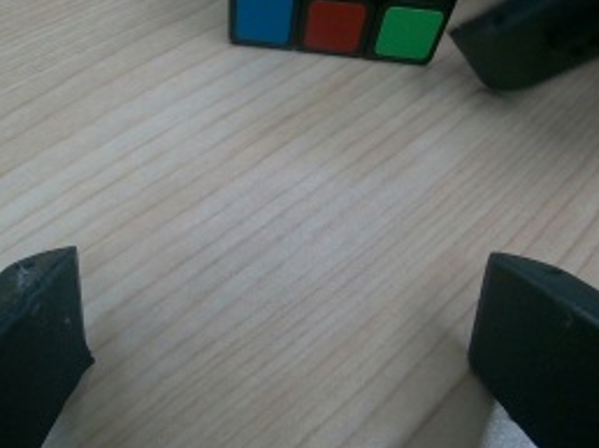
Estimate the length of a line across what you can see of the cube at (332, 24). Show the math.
Real span ≈ 5.5 cm
Edge pixels: (231, 24), (444, 24)
Apparent span = 444 - 231 = 213 px
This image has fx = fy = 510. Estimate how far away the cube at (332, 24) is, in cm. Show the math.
Depth = focal length × real span / apparent span = 510 × 5.5 / 213 = 13.2 cm
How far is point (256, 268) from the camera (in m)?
0.110
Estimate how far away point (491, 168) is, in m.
0.123
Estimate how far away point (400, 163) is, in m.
0.123
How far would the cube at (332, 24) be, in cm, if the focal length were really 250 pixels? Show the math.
Depth = focal length × real span / apparent span = 250 × 5.5 / 213 = 6.5 cm
